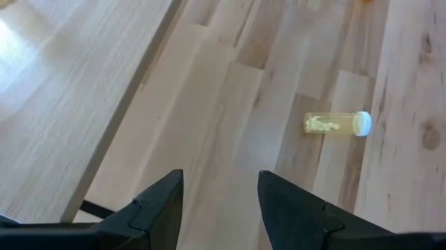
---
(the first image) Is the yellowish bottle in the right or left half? right
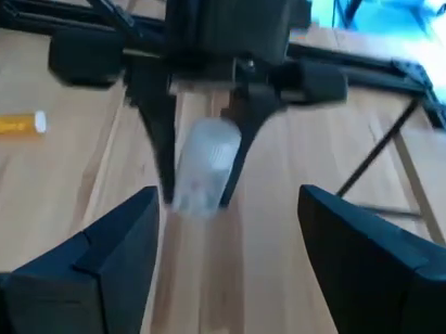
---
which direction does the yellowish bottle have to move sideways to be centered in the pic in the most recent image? right
